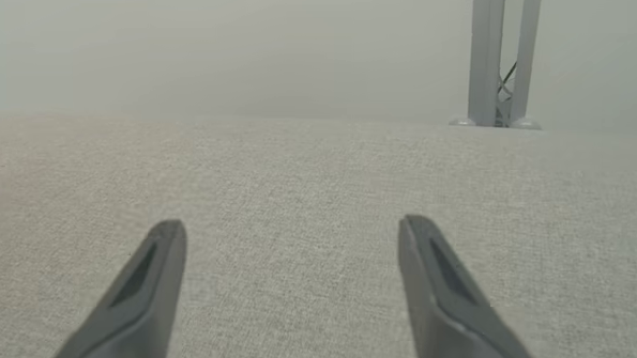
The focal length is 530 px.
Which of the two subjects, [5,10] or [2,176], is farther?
[5,10]

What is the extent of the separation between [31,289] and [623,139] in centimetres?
37.2

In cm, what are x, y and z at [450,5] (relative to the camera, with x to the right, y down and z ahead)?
(15.0, -20.0, 61.6)

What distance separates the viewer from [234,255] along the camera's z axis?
0.882 ft

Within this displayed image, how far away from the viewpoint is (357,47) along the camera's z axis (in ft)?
2.20

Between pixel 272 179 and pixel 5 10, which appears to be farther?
pixel 5 10

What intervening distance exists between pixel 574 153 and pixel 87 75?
0.73m

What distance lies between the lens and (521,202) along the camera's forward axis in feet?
0.97

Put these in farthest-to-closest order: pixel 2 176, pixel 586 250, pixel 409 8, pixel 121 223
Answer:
1. pixel 409 8
2. pixel 2 176
3. pixel 121 223
4. pixel 586 250

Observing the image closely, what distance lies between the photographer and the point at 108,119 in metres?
0.49

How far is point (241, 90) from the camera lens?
75.2 cm

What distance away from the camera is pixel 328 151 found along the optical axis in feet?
1.22

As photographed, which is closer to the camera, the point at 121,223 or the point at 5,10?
the point at 121,223

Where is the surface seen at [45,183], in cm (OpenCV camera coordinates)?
(-19.5, 0.3, 36.3)

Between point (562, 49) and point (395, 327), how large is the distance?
0.50m

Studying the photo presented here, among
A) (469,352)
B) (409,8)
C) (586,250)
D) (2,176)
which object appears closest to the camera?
(469,352)

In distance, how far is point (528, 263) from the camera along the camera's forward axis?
0.25 m

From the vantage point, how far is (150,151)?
0.40 meters

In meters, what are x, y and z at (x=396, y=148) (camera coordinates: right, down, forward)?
(0.053, -0.022, 0.369)

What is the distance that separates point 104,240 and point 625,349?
0.834 feet

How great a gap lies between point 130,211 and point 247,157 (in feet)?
0.30

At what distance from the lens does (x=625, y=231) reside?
10.51 inches

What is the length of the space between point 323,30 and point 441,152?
1.199 ft
